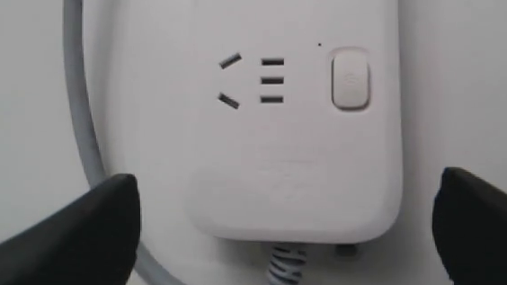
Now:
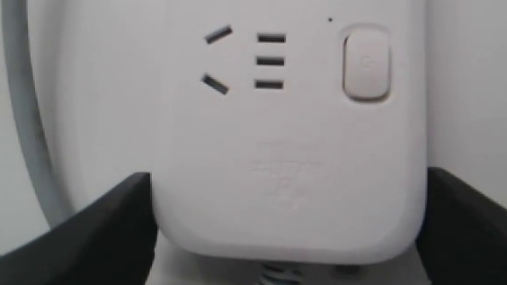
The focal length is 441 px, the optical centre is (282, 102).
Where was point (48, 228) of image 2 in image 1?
hidden
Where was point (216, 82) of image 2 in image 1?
[229, 99]
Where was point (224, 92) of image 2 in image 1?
[236, 107]
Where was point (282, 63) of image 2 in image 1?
[282, 81]
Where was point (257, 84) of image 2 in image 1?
[262, 100]
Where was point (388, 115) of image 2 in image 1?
[369, 121]
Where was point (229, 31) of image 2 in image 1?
[239, 57]
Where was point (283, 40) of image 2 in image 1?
[282, 62]
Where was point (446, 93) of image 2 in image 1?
[428, 99]
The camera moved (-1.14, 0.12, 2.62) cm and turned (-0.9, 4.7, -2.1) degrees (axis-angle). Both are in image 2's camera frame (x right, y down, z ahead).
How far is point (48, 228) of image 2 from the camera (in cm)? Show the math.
Same point in image 1: hidden, so can't triangulate
Depth ≈ 13.8 cm
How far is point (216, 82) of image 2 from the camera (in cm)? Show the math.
Same point in image 1: (229, 99)
Lens distortion: small
Corrected for the turn = (229, 99) rotated by (0.9, -4.7, 2.1) degrees = (192, 89)
Parallax in x = 192 − 216 = -24 px
Pixels from centre = 192 − 282 = -90 px
Depth = (focal length × move right − pixels from centre × move ahead) / parallax = (441 × (-1.14) − (-90) × 2.62) / (-24) = (-502.74 − (-235.8)) / (-24) = -266.94 / (-24) = 11.1 cm
